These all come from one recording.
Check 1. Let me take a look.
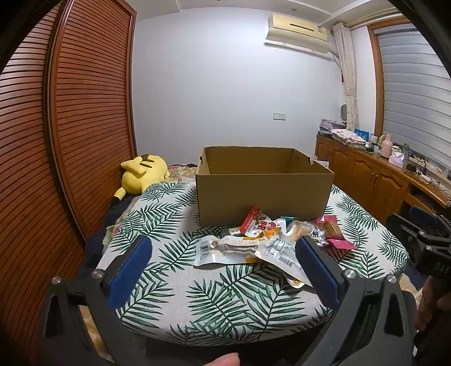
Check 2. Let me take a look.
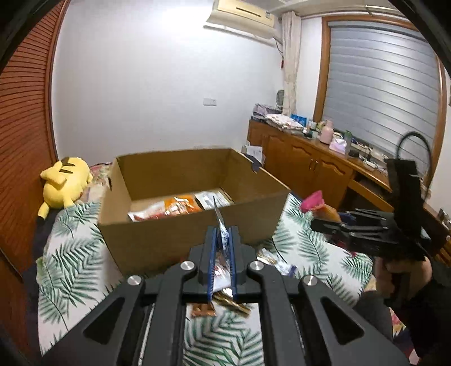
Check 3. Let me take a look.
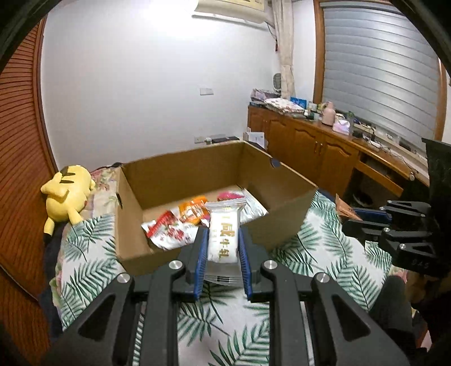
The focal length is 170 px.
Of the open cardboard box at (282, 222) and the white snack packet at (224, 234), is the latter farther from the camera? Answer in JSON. {"answer": false}
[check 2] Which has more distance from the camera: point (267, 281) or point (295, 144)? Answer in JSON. {"answer": "point (295, 144)"}
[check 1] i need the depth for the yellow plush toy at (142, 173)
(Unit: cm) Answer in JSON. {"answer_cm": 97}
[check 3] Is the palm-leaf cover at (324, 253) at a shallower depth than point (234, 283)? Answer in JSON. {"answer": false}
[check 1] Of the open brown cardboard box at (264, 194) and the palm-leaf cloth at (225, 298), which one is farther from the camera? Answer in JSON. {"answer": "open brown cardboard box"}
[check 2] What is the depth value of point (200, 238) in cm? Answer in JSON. {"answer_cm": 25}
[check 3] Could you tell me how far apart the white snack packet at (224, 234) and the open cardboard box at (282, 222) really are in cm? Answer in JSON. {"answer_cm": 16}
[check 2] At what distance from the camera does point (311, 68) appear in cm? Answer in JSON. {"answer_cm": 153}
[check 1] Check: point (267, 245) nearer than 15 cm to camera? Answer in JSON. {"answer": false}
